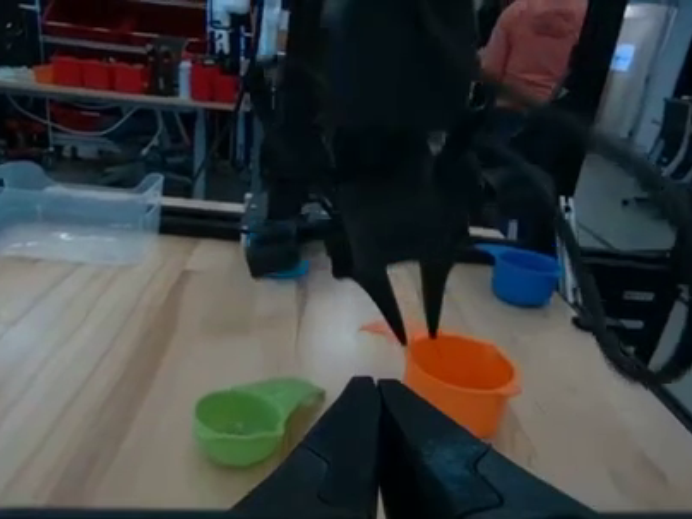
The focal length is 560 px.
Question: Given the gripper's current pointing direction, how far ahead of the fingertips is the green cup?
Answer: 0.24 metres

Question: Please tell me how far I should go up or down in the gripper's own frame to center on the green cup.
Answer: down 0.14 metres

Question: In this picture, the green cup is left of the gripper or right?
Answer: left

